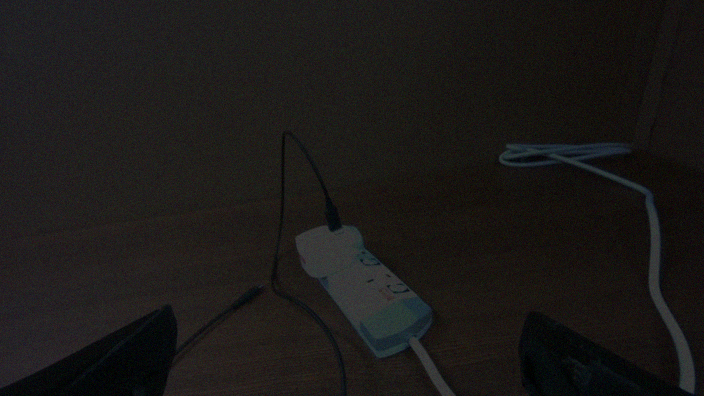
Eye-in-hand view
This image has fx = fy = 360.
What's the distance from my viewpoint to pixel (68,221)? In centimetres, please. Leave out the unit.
63.3

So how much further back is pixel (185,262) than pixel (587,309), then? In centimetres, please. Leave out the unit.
16.6

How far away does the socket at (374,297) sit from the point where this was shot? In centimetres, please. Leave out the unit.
33.6

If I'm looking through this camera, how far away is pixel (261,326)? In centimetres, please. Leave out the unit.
35.7

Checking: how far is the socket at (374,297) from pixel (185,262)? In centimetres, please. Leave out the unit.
28.9

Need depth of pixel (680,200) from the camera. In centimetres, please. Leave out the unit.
45.8

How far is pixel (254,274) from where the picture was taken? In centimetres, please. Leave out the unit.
43.9

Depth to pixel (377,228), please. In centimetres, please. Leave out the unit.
49.8

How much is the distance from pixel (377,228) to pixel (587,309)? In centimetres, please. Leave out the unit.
25.7

